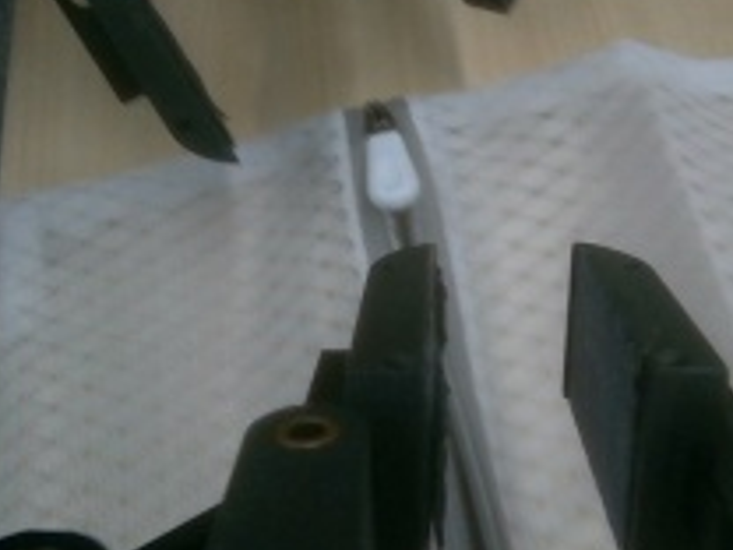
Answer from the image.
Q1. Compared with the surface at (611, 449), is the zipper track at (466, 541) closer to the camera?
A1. no

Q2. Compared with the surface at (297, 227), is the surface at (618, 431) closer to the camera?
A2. yes

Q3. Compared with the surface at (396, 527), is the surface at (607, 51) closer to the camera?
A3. no

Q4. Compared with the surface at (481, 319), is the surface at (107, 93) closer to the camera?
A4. no

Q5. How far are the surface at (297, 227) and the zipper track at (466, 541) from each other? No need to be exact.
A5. Looks like 8 cm.

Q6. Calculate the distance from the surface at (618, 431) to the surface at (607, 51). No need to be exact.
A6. Just about 13 cm.

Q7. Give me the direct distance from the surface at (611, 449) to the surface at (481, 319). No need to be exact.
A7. About 8 cm apart.

